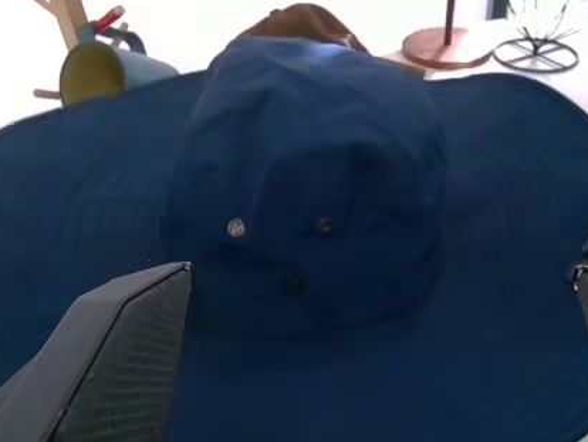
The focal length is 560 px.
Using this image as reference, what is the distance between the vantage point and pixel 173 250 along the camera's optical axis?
20.3 centimetres

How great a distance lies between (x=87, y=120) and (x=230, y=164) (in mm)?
95

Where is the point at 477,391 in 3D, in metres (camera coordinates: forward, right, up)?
(0.174, 0.059, -0.055)

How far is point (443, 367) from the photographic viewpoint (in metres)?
0.18

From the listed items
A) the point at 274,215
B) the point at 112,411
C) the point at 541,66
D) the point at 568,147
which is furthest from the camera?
the point at 541,66

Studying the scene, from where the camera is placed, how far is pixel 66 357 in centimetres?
6.9

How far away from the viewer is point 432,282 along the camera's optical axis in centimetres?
21.5

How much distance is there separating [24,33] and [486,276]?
0.66 m

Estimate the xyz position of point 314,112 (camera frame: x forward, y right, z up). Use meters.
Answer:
(0.201, 0.008, 0.039)

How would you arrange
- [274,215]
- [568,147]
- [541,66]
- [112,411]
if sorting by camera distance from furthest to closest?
[541,66]
[568,147]
[274,215]
[112,411]

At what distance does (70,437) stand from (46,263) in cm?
16.5

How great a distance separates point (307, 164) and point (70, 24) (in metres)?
0.43

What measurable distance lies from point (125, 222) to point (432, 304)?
0.12 metres

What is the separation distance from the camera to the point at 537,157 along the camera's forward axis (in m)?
0.26

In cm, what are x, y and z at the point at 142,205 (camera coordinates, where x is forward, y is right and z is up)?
(22.9, -6.0, 0.6)

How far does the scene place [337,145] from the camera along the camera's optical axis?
0.633 ft

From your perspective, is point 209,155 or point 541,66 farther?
point 541,66

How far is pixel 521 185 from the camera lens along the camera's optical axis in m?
0.25

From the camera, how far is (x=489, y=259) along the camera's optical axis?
227mm

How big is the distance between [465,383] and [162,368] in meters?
0.12

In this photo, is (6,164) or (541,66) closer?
(6,164)

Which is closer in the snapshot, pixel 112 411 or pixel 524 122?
pixel 112 411

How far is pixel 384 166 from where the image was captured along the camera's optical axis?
195 millimetres
